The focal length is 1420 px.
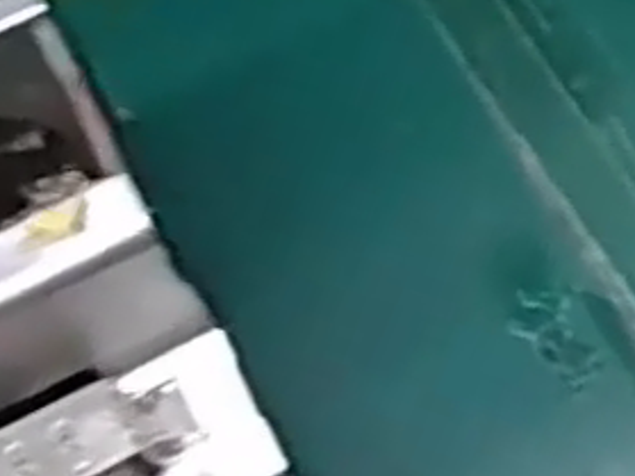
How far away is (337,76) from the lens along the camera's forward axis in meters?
0.56

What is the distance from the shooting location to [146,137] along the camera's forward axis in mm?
546

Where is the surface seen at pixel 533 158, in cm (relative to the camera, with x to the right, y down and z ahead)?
(8.5, -3.1, 55.2)

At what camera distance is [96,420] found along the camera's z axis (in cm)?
43.7

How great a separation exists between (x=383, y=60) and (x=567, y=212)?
0.10 m

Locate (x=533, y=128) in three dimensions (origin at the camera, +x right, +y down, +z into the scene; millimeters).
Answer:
(86, -43, 558)

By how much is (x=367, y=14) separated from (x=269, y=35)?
1.59 inches

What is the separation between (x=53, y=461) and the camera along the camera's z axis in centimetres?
43.4

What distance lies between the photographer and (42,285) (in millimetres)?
409

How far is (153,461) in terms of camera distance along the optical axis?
0.44 meters

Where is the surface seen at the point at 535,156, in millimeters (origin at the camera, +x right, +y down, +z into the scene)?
(86, -32, 553)

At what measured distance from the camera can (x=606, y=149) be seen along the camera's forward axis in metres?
0.55

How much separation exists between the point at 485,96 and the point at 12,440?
233 mm

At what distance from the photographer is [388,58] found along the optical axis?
1.870 feet

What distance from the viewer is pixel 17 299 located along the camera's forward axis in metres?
0.41
